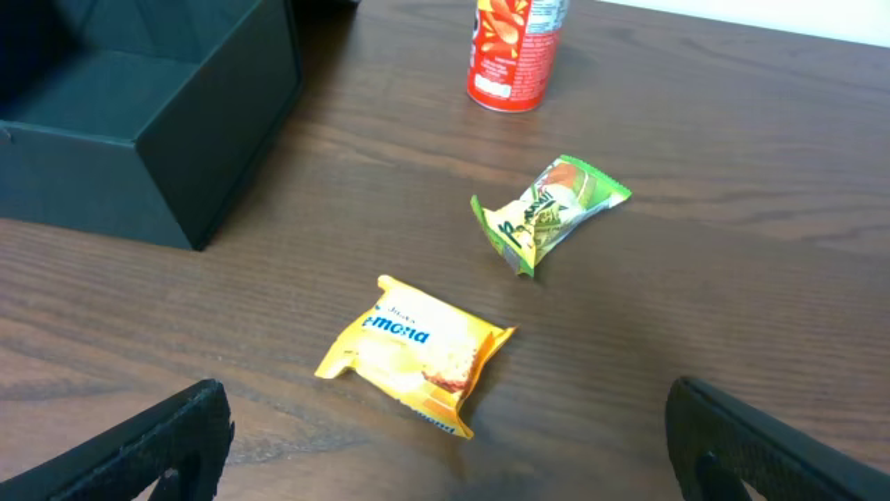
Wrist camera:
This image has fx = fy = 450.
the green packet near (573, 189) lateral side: right
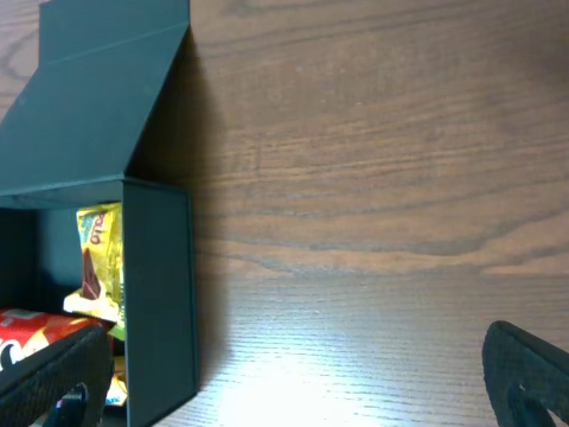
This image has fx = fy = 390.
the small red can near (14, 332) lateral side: left
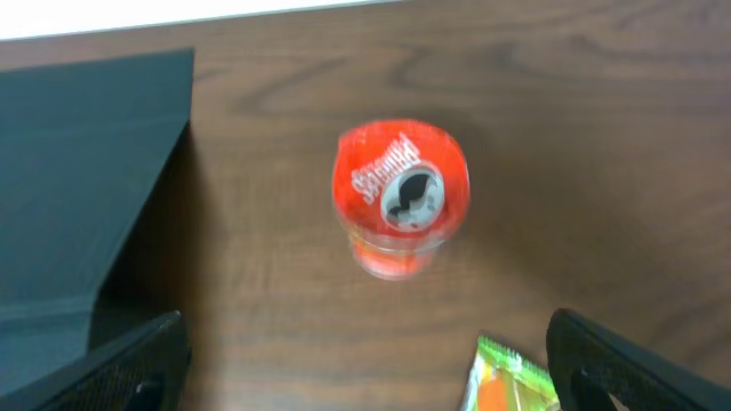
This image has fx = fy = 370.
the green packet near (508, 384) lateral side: right
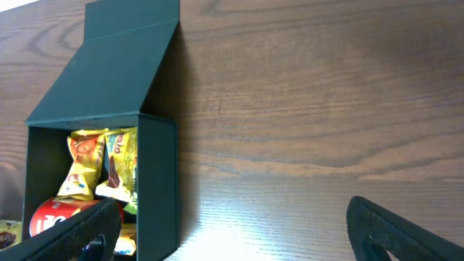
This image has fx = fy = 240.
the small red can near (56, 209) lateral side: left
